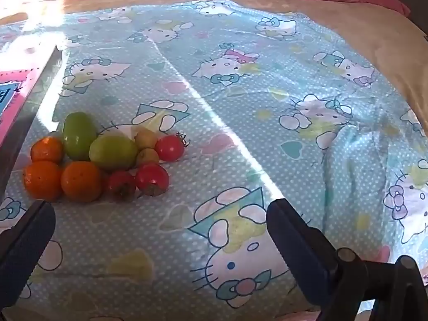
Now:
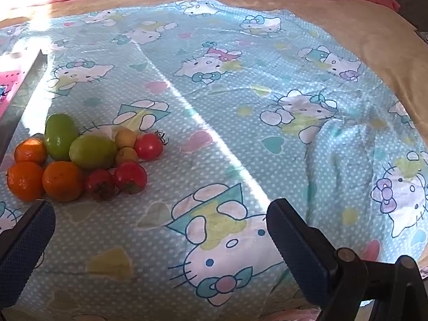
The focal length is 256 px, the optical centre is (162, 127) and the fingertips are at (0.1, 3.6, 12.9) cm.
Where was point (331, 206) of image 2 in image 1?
[346, 211]
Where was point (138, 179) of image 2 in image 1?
[160, 181]
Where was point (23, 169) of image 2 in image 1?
[40, 168]
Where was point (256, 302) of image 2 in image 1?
[273, 304]
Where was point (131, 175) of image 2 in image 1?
[153, 177]
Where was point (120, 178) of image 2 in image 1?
[142, 180]
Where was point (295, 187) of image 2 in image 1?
[313, 191]
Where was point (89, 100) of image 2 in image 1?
[106, 98]
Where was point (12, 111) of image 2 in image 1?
[27, 107]
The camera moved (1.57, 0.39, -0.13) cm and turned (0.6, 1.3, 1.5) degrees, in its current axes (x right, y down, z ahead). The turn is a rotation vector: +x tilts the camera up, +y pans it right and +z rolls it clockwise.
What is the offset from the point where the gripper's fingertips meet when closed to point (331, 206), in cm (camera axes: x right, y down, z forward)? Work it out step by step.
Match in image 1: (346, 211)
Lens distortion: too large to triangulate
Depth by eye ≈ 19.5 cm
Right of the camera ≈ 16.1 cm
Down from the camera ≈ 7.4 cm
From the fingertips = (right, down, depth) - fingertips = (16.1, 7.4, 19.5) - (0.1, 3.6, 12.9) = (16.0, 3.8, 6.6) cm
Between the fingers? no
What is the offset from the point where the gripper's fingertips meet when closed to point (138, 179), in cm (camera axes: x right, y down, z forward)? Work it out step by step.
Match in image 1: (160, 181)
Lens distortion: small
With the camera's turn undone = (160, 181) rotated by (-0.6, -1.3, -1.5) degrees = (156, 184)
Parallax in x = 156 - 138 = 18 px
Pixels from centre = 156 - 162 = -6 px
Depth = (focal length * move right - pixels from centre * move ahead) / parallax = (256 * 1.57 - (-6) * (-0.13)) / 18 = (401.92 - 0.78) / 18 = 401.14 / 18 = 22.3 cm
Right of the camera = (x - centre x) * depth / focal length = (138 - 162) * 22.3 / 256 = -2.1 cm
Down from the camera = (y - centre y) * depth / focal length = (179 - 127) * 22.3 / 256 = 4.5 cm
From the fingertips = (right, down, depth) - fingertips = (-2.1, 4.5, 22.3) - (0.1, 3.6, 12.9) = (-2.2, 0.9, 9.4) cm
Between the fingers? no
